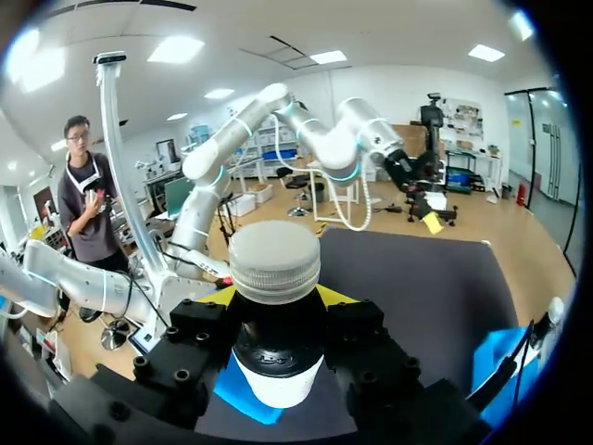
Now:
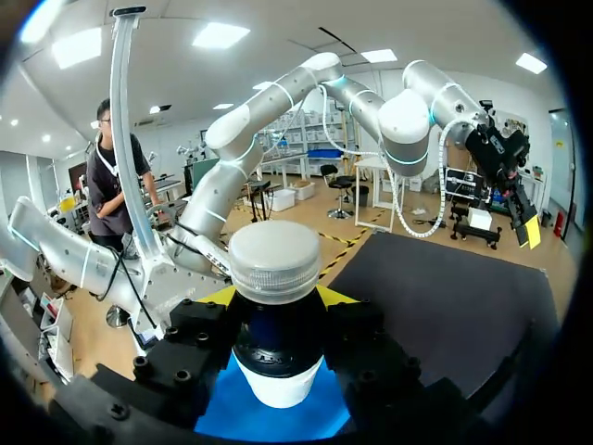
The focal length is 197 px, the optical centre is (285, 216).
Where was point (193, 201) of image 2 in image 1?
[180, 223]
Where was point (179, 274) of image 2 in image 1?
[181, 283]
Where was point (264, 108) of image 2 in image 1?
[228, 142]
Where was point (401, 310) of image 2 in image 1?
[348, 283]
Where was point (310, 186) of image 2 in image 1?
[268, 188]
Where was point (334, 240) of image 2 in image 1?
hidden
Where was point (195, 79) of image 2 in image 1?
[152, 93]
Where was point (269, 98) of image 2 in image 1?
[231, 132]
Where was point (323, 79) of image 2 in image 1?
[275, 108]
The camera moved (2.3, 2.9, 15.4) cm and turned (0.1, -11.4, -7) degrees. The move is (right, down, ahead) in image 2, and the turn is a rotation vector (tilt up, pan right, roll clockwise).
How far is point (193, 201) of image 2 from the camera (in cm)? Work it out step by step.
In image 1: (180, 223)
Lens distortion: too large to triangulate
Estimated depth ≈ 46.9 cm
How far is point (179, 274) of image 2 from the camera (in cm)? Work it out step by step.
In image 1: (181, 283)
Lens distortion: too large to triangulate
Estimated depth ≈ 38.6 cm
